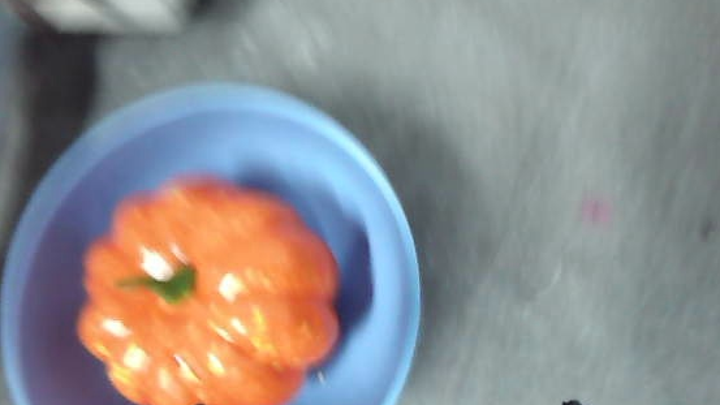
Need the farther of the orange pumpkin and the blue bowl from the camera.
=> The blue bowl.
Edge to edge, how wide is the orange pumpkin?
=> 3.0 inches.
